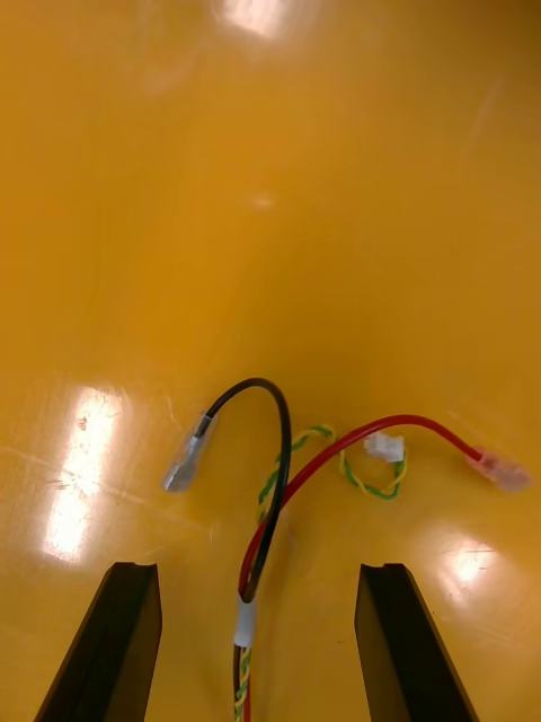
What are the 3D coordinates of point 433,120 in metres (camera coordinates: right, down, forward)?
(0.036, -0.051, 0.093)

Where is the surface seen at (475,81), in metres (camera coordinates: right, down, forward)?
(0.044, -0.058, 0.091)

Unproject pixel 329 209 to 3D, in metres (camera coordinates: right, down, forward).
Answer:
(0.015, -0.034, 0.099)

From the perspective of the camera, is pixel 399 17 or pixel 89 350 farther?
pixel 89 350

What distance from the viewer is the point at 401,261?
10.1 cm

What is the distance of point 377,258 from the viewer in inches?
4.00

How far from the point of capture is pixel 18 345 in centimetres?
11.1

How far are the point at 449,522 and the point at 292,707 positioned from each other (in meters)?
0.082

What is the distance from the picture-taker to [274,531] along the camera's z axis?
12.2 centimetres

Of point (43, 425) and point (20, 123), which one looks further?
point (43, 425)

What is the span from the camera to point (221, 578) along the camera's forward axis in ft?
0.420

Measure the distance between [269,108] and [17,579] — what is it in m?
0.145

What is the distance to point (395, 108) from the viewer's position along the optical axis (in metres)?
0.093

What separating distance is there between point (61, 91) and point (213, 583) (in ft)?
0.428

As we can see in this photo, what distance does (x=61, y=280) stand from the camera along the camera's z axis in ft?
0.348

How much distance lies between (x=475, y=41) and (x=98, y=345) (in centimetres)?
10.5

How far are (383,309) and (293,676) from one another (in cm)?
11.7

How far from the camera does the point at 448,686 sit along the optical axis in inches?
2.83

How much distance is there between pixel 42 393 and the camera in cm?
11.4

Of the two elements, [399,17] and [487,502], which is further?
[487,502]
